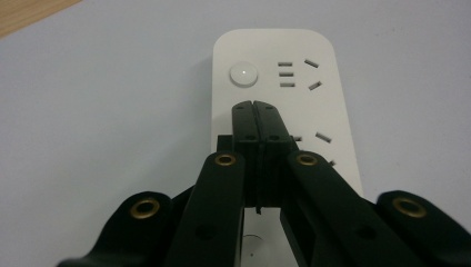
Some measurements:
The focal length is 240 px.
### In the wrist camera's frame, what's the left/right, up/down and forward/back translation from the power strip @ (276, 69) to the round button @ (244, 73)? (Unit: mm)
Left by 17 millimeters, down by 3 millimeters and back by 3 millimeters.

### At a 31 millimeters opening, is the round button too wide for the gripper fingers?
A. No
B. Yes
A

